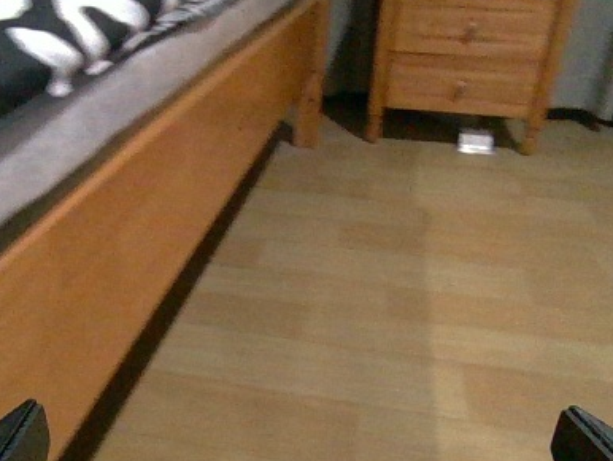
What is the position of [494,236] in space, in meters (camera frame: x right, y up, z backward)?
(0.371, -0.014, -1.309)

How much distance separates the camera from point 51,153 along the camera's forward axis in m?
0.41

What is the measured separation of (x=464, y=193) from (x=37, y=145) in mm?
1221

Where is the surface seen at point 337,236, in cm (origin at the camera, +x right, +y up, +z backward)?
(5.9, -1.3, -127.6)

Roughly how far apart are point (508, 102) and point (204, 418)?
122.9 centimetres

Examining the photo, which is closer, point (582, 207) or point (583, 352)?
point (583, 352)

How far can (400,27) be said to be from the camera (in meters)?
1.66

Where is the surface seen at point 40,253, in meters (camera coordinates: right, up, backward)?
(-0.175, -0.015, -0.401)

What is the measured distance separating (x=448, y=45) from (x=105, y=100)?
1319 millimetres

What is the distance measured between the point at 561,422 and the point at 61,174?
1.279ft

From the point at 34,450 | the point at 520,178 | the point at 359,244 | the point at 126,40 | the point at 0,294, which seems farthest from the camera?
the point at 520,178

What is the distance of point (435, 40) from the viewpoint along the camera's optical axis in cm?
165.9

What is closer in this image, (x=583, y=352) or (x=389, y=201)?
(x=583, y=352)

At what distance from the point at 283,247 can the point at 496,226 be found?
449 mm

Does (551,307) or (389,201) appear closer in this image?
(551,307)

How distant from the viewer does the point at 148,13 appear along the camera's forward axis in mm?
559

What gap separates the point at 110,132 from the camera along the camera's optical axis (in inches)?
19.89

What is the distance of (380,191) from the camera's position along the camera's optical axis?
147.9 cm

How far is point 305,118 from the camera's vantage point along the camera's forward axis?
1.68m

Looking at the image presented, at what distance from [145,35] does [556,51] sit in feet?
4.35

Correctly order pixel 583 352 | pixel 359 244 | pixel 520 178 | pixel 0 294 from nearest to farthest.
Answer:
1. pixel 0 294
2. pixel 583 352
3. pixel 359 244
4. pixel 520 178

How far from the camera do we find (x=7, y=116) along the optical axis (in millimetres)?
349

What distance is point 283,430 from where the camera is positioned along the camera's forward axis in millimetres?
796
